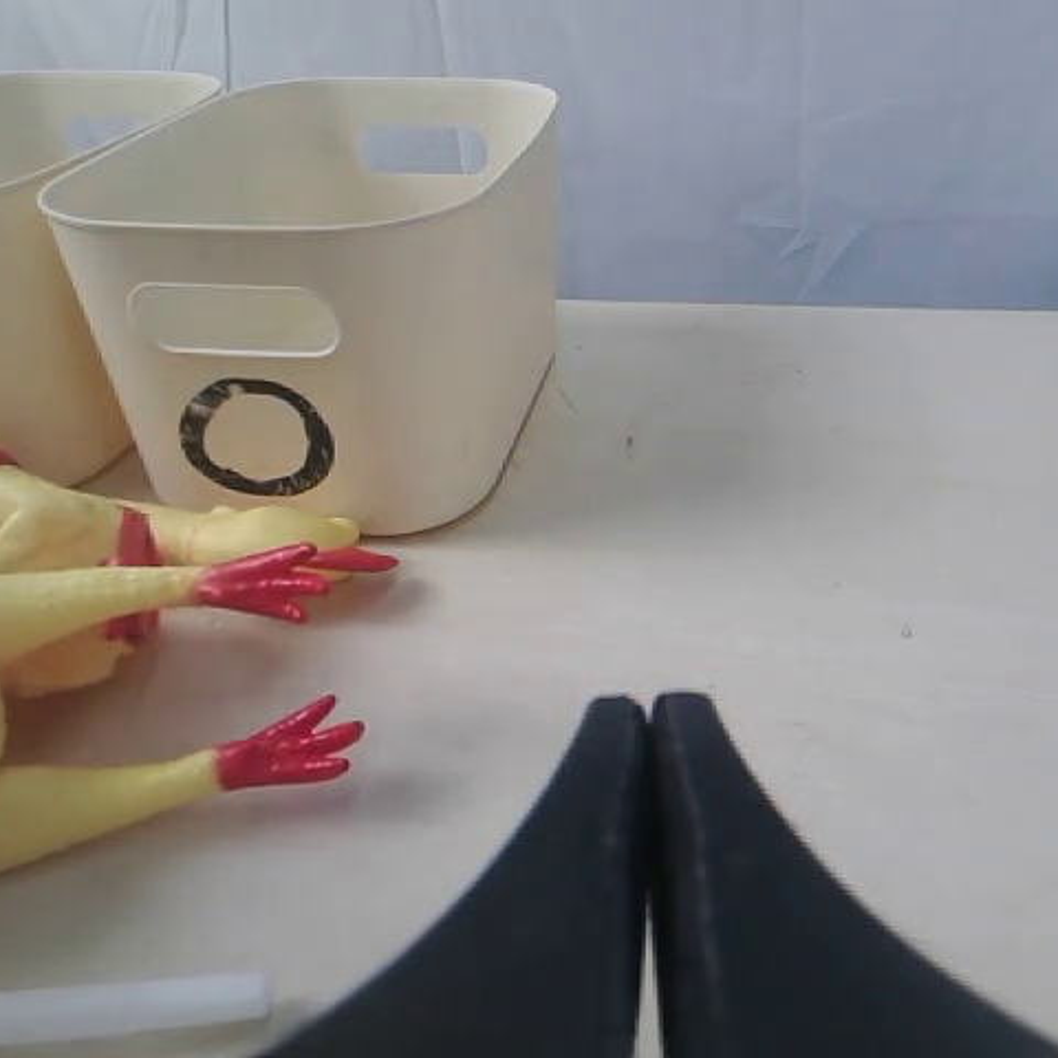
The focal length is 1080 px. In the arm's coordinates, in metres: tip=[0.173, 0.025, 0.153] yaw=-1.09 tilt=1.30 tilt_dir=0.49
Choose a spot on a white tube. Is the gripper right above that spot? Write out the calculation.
White tube: at (51, 1015)
Where the gripper would land: below the picture
Gap right in the picture ≈ -0.152 m
Gap up in the picture ≈ 0.068 m
Picture right, in the arm's axes = (cos(yaw), sin(yaw)) = (cos(-1.09), sin(-1.09)) = (0.462, -0.887)
Picture up, in the arm's axes = (-sin(yaw), cos(yaw)) = (0.887, 0.462)
Move = gap right · picture right + gap up · picture up = -0.152 · (0.462, -0.887) + 0.068 · (0.887, 0.462) = (-0.010, 0.166) m
Goal = tip + move = (0.173, 0.025) + (-0.010, 0.166) = (0.163, 0.191) m
Distance to move = √((-0.010)² + 0.166²) = 0.166 m
Lined up (within 0.02 m)? 0.166 ≥ 0.02, so no
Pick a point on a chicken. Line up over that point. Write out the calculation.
Chicken: at (14, 816)
Where the gripper would land: below the picture
Gap right in the picture ≈ -0.194 m
Gap up in the picture ≈ 0.134 m
Picture right, in the arm's axes = (cos(yaw), sin(yaw)) = (cos(-1.09), sin(-1.09)) = (0.462, -0.887)
Picture up, in the arm's axes = (-sin(yaw), cos(yaw)) = (0.887, 0.462)
Move = gap right · picture right + gap up · picture up = -0.194 · (0.462, -0.887) + 0.134 · (0.887, 0.462) = (0.029, 0.234) m
Goal = tip + move = (0.173, 0.025) + (0.029, 0.234) = (0.202, 0.259) m
Distance to move = √(0.029² + 0.234²) = 0.236 m
Lined up already (within 0.02 m)? 0.236 ≥ 0.02, so no
